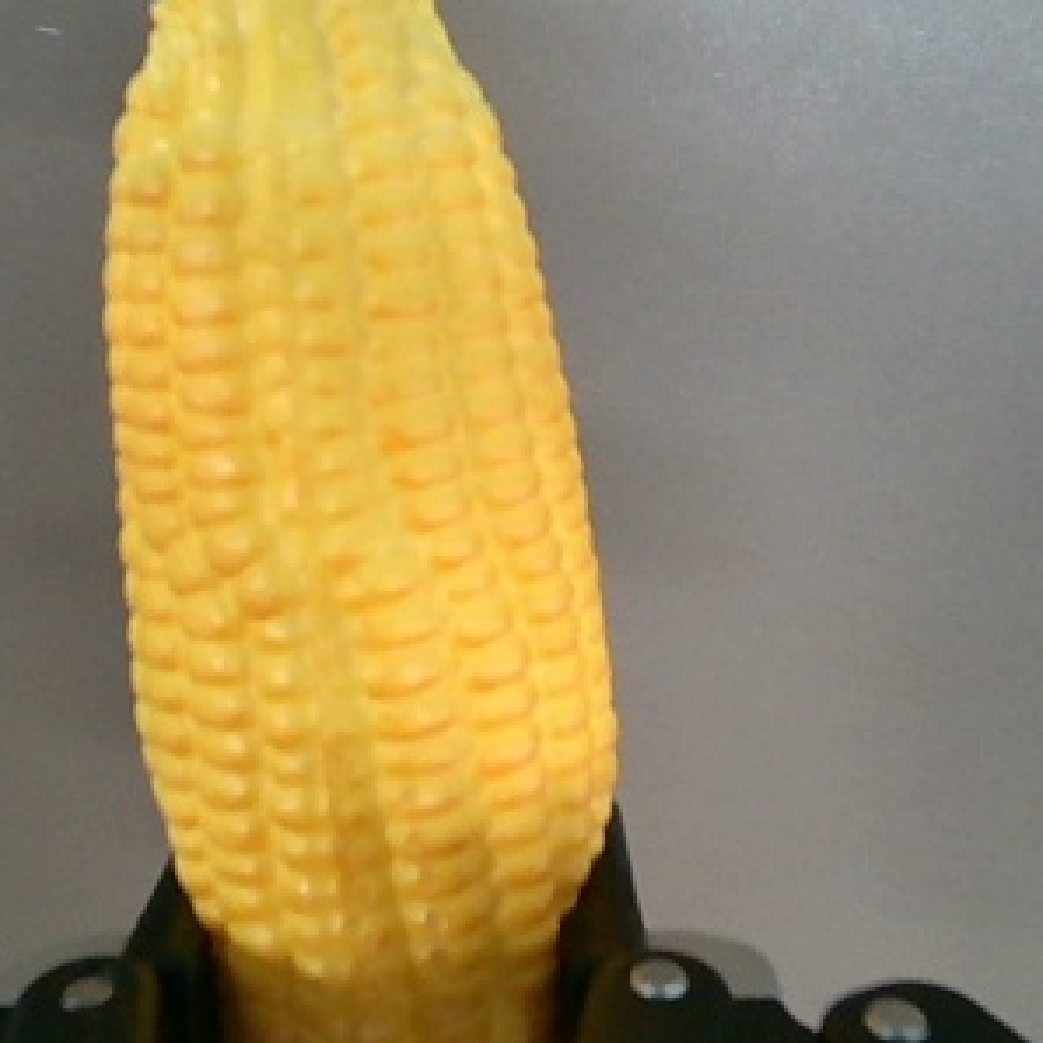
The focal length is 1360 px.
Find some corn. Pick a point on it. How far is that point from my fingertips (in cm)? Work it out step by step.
Where the fingertips would meet: at (409, 866), depth ≈ 16.4 cm
Corn: at (362, 568), depth ≈ 11.9 cm
Forward = object depth − fingertip depth = 11.9 − 16.4 = -4.5 cm
Right of the fingertips ≈ -0.1 cm
Down from the fingertips ≈ -4.3 cm
Total distance = √(forward² + right² + down²) = √((-4.5)² + (-0.1)² + (-4.3)²) = 6.2 cm
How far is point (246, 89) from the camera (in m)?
0.12
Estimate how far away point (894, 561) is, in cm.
28.8
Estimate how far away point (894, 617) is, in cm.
29.1
